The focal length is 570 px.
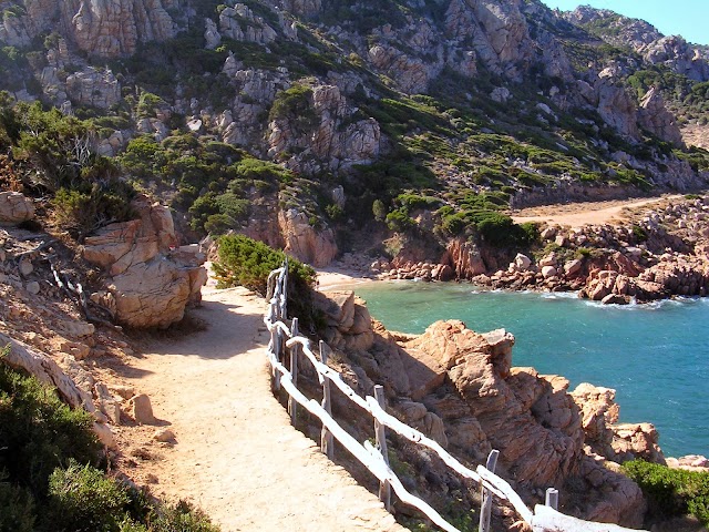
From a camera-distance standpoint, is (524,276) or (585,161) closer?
(524,276)

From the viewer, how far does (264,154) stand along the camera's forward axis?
47344mm

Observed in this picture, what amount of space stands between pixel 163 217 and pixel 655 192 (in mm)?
59958

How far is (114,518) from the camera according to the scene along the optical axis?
4.65 meters

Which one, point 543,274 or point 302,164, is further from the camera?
point 302,164

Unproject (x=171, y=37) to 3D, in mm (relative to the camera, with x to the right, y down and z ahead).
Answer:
(-17179, -21435, 53656)

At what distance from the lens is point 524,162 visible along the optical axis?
55.9 metres

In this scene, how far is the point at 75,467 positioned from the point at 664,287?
37.0m

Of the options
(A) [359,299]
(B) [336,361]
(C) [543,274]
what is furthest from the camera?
(C) [543,274]

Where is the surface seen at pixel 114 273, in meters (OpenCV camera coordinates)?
(-5.06, 0.15, 12.09)

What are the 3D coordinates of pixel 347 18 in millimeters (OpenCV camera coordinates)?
(-916, -31482, 72812)

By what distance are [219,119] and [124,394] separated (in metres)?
43.1

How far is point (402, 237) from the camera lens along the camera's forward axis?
42938 mm

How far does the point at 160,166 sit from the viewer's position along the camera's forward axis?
42.6 m

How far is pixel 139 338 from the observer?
11734 millimetres

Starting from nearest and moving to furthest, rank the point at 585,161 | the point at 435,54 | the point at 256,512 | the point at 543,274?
the point at 256,512 < the point at 543,274 < the point at 585,161 < the point at 435,54

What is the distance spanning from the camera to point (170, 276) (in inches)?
496

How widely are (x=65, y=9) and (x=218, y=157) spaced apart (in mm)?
21430

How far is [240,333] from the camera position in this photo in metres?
13.0

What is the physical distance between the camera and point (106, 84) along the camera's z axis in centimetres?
4778

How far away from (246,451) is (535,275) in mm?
33417

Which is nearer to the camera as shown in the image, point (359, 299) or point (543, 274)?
point (359, 299)

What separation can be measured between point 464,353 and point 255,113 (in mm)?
39788
